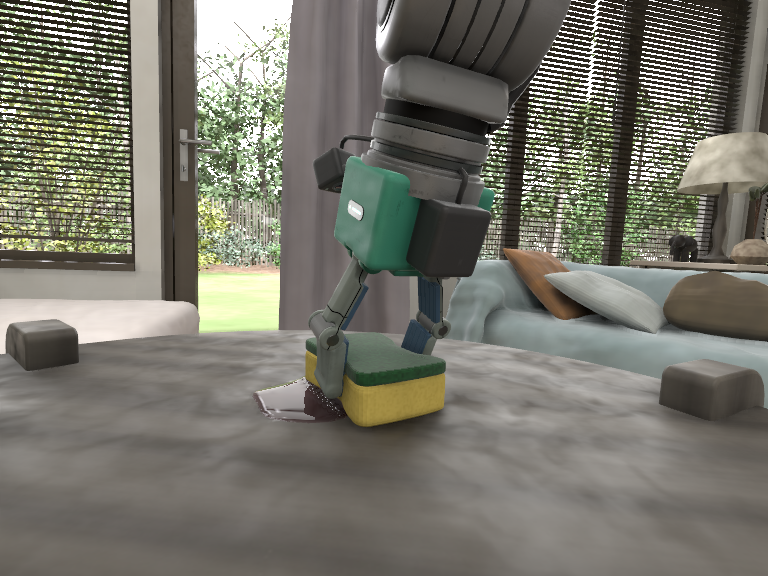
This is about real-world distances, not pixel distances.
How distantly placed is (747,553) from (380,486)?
13.2 cm

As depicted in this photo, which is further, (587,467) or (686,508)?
(587,467)

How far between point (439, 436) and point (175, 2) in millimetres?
2105

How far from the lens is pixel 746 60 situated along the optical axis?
2218 mm

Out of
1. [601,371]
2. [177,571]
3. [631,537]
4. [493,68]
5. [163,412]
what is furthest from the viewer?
[601,371]

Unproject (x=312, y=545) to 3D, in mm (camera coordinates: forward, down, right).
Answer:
(129, 87, -24)

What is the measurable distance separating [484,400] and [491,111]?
0.600 feet

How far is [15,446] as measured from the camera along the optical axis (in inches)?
7.18

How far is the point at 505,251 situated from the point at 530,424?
1.291 m

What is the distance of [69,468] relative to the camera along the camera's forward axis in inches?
6.56

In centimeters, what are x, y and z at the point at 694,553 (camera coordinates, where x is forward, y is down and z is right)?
(13.3, 9.2, 10.8)

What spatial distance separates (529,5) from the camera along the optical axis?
0.159 m

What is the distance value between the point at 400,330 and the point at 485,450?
158.1cm

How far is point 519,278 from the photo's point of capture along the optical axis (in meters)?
1.448

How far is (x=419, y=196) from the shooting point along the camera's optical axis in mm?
185

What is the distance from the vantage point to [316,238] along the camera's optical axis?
170.1cm

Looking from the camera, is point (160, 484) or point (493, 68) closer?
point (160, 484)

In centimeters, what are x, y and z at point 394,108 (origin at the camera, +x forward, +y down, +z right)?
(18.7, -8.8, 0.5)

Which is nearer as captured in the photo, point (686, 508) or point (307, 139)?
point (686, 508)

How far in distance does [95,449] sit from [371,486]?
13.4 centimetres

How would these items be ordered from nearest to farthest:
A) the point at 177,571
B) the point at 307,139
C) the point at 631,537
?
the point at 177,571 → the point at 631,537 → the point at 307,139

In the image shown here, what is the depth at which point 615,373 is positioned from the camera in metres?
0.342

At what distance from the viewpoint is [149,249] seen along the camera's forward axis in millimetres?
1643
